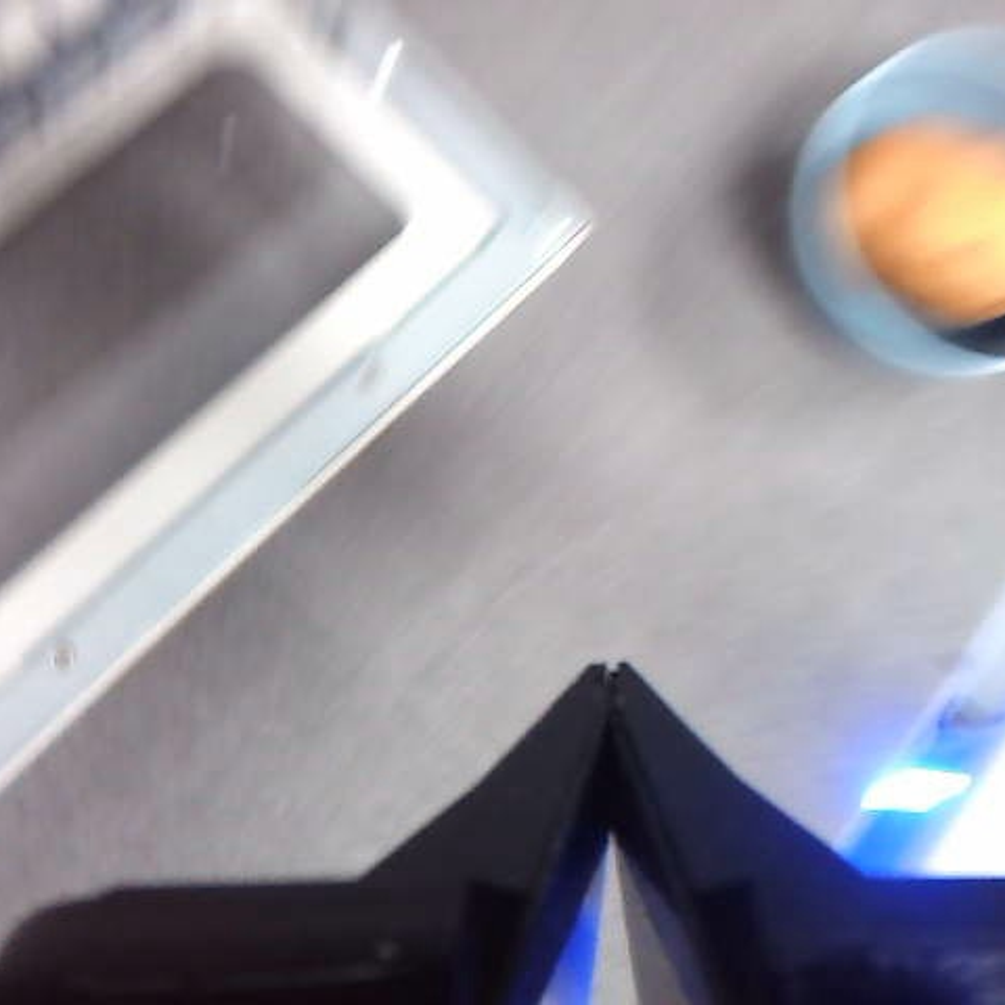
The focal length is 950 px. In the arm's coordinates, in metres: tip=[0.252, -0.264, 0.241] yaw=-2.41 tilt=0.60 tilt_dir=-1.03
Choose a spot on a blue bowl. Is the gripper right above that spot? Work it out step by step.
Blue bowl: pixel (995, 78)
Where the gripper would land: (531, 728)
Error right in the image ≈ 0.193 m
Error up in the image ≈ 0.270 m
Image right, in the arm's axes = (cos(yaw), sin(yaw)) = (cos(-2.41), sin(-2.41)) = (-0.744, -0.668)
Image up, in the arm's axes = (-sin(yaw), cos(yaw)) = (0.668, -0.744)
Move = error right * image right + error up * image up = 0.193 * (-0.744, -0.668) + 0.270 * (0.668, -0.744) = (0.037, -0.330) m
Goal = tip + move = (0.252, -0.264) + (0.037, -0.330) = (0.289, -0.594) m
Distance to move = sqrt(0.037^2 + (-0.330)^2) = 0.332 m
Lined up (within 0.02 m)? 0.332 >= 0.02, so no
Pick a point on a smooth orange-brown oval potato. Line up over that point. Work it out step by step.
Smooth orange-brown oval potato: pixel (972, 220)
Where the gripper would land: (531, 728)
Error right in the image ≈ 0.153 m
Error up in the image ≈ 0.177 m
Image right, in the arm's axes = (cos(yaw), sin(yaw)) = (cos(-2.41), sin(-2.41)) = (-0.744, -0.668)
Image up, in the arm's axes = (-sin(yaw), cos(yaw)) = (0.668, -0.744)
Move = error right * image right + error up * image up = 0.153 * (-0.744, -0.668) + 0.177 * (0.668, -0.744) = (0.004, -0.234) m
Goal = tip + move = (0.252, -0.264) + (0.004, -0.234) = (0.256, -0.498) m
Distance to move = sqrt(0.004^2 + (-0.234)^2) = 0.234 m
Already lined up (within 0.02 m)? 0.234 >= 0.02, so no
